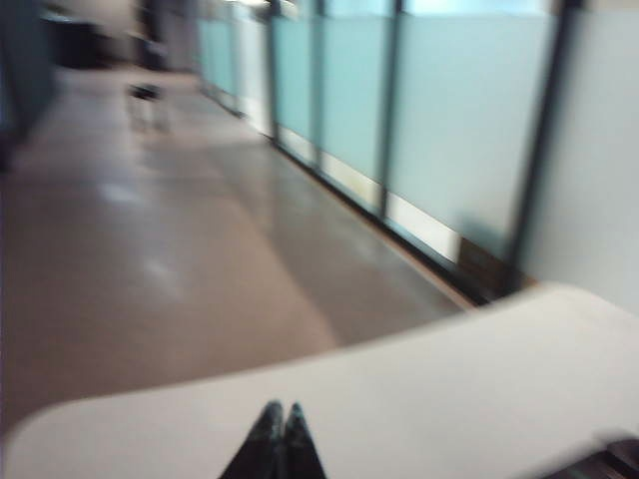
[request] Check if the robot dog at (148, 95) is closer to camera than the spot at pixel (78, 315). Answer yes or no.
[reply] No.
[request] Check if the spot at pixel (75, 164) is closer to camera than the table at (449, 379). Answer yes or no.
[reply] No.
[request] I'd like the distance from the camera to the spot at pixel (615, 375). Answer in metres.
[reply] 0.494
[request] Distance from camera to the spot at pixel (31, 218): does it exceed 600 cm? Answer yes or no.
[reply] No.
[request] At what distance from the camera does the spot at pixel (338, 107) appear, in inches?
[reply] 122.3
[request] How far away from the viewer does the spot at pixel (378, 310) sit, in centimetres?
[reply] 194.6
